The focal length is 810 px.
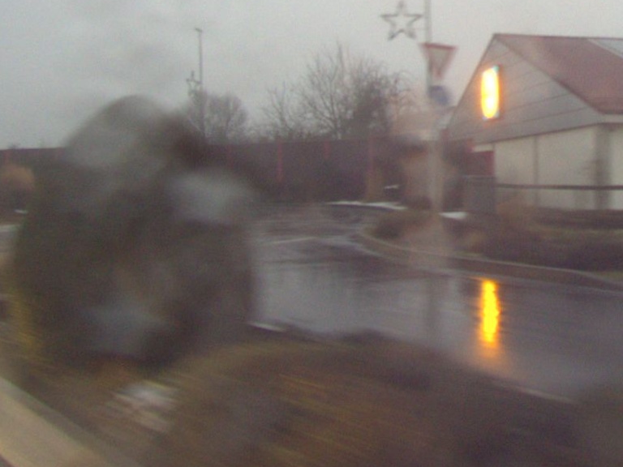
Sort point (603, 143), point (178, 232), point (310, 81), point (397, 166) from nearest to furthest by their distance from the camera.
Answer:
point (178, 232) < point (603, 143) < point (397, 166) < point (310, 81)

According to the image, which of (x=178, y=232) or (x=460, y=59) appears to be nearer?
(x=178, y=232)

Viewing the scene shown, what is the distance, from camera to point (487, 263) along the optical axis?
39.8ft

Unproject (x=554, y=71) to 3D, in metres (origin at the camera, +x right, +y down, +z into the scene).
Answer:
(9.75, -6.34, 31.36)

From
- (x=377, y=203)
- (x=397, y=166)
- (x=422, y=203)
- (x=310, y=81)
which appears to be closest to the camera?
(x=422, y=203)

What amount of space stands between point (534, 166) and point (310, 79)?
1544 inches

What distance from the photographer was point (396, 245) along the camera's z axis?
1541cm

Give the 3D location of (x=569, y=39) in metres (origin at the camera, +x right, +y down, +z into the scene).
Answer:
(12.64, -9.29, 38.08)

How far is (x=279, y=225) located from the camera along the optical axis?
614cm

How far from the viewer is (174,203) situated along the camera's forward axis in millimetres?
5845

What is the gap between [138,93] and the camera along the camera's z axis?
6252 mm

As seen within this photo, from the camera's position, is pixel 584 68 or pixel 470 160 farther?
pixel 584 68

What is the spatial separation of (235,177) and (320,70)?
63886 millimetres

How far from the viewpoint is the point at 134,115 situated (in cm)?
610

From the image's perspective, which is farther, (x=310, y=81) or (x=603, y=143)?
(x=310, y=81)

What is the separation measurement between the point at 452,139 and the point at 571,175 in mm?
7238

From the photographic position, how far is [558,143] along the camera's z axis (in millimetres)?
30123

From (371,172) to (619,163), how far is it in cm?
1281

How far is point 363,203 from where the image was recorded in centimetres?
3211

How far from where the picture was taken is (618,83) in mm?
29719

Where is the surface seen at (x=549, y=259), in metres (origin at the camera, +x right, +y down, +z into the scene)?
(3.38, 0.40, 11.29)

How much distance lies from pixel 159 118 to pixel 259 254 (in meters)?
1.19

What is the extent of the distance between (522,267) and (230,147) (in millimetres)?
5982
